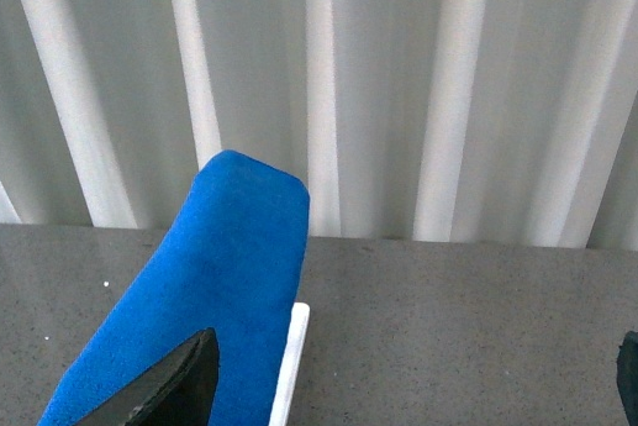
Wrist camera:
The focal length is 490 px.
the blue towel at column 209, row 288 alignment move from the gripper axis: Left by 4 inches and down by 4 inches
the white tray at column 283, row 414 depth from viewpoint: 16 inches
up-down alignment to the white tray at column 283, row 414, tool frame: Down by 10 inches
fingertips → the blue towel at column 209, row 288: 10 inches
